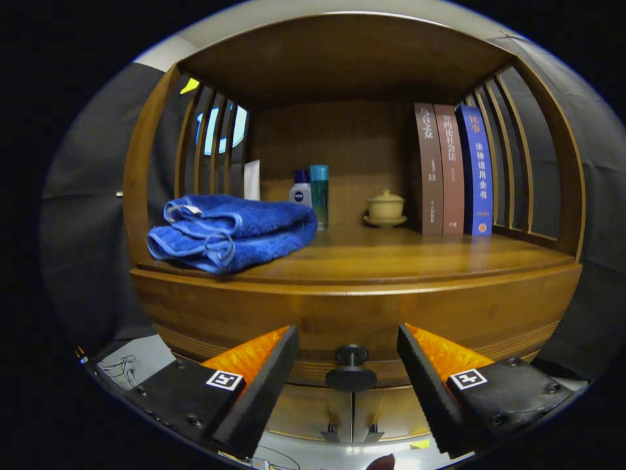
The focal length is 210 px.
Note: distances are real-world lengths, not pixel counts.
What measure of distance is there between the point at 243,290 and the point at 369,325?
3.87 inches

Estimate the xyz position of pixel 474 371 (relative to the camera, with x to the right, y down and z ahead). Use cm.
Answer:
(6.2, 6.5, 5.0)

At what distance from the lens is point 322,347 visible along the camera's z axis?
14.6cm

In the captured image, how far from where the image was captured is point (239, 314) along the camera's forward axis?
0.515 ft

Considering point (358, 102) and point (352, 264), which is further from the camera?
point (358, 102)

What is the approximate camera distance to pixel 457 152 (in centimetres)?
26.6

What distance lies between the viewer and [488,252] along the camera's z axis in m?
0.18

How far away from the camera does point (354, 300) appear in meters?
0.14

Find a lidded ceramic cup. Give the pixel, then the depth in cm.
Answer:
[386, 209], 37.5 cm

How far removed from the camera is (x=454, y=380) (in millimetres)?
49

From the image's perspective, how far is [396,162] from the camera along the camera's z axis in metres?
0.44

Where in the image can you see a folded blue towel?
[231, 232]

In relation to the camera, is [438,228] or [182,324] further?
[438,228]

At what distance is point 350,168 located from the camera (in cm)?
46.5

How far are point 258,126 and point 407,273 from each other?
0.55 metres

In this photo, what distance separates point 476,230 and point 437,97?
392mm

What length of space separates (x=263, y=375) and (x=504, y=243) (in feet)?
1.02

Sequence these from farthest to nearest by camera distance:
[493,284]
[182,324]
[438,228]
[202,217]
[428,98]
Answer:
1. [428,98]
2. [438,228]
3. [202,217]
4. [182,324]
5. [493,284]

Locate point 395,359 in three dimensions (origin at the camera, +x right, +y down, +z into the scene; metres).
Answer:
(0.062, 0.117, 0.137)
